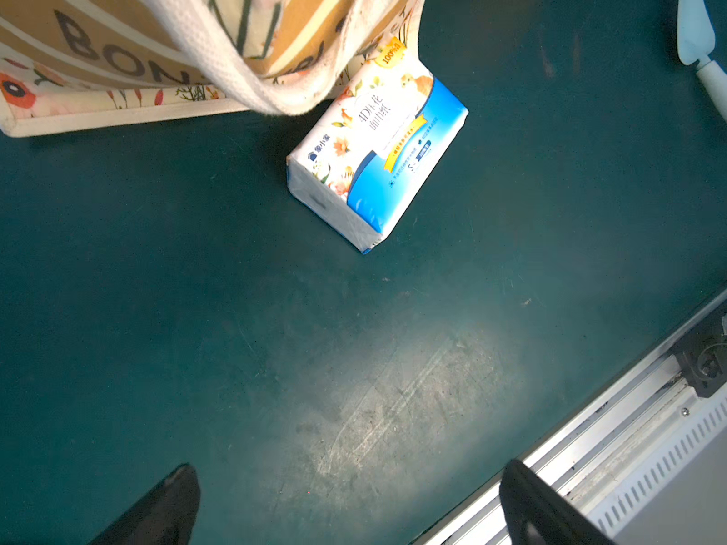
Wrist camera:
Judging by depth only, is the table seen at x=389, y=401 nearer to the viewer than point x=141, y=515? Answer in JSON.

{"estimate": false}

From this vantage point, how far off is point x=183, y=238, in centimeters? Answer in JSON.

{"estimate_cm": 25.6}

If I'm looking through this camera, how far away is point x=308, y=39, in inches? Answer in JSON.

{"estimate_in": 5.8}

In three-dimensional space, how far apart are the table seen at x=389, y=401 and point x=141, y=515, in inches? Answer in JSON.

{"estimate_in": 9.6}

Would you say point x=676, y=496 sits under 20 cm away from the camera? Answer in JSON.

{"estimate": false}

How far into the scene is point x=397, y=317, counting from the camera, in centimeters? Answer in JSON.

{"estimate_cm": 29.8}

